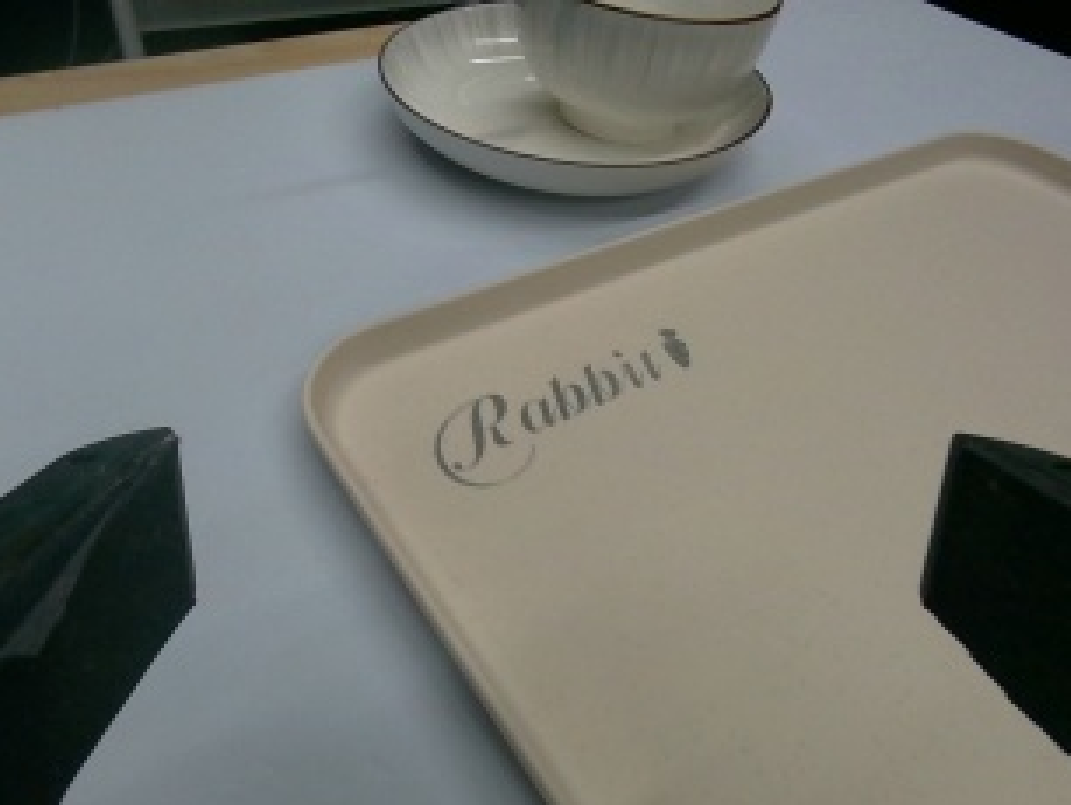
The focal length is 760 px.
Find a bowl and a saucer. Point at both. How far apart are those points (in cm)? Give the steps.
Bowl: pixel (638, 61), depth ~ 30.1 cm
Saucer: pixel (474, 106), depth ~ 37.1 cm
Difference in the image plane ~ 6.7 cm
Depth difference = 37.1 - 30.1 = 7.0 cm
Total distance = sqrt(difference in the image plane**2 + depth difference**2) = sqrt(6.7**2 + 7.0**2) = 9.7 cm
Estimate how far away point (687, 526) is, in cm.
21.1
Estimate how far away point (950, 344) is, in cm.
27.4
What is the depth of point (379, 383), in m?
0.241
